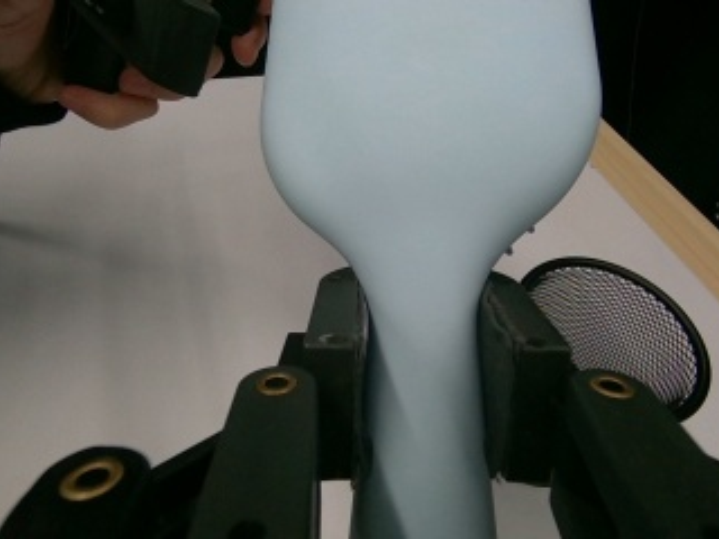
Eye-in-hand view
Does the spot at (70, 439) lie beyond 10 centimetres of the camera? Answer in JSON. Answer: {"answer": true}
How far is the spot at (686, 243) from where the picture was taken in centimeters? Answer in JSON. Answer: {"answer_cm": 43.9}
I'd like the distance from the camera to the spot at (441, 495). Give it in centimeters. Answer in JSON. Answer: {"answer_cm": 7.2}
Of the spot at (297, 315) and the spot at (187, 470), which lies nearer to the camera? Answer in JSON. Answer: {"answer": "spot at (187, 470)"}
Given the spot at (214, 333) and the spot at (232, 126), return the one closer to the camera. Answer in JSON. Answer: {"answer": "spot at (214, 333)"}
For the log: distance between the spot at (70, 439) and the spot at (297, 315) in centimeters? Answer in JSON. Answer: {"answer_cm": 14.3}
